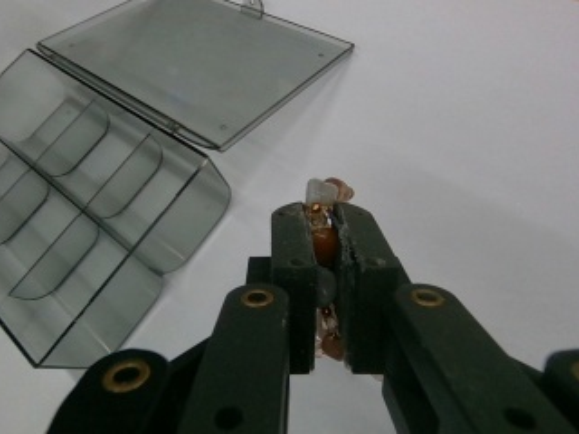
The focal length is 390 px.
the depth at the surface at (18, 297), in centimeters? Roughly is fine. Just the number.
24

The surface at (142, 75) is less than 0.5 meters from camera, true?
Yep.

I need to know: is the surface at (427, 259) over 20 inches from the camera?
Nope.

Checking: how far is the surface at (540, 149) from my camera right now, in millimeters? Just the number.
200

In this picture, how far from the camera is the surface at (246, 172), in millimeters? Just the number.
238

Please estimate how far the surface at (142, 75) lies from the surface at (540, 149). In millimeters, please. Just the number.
266

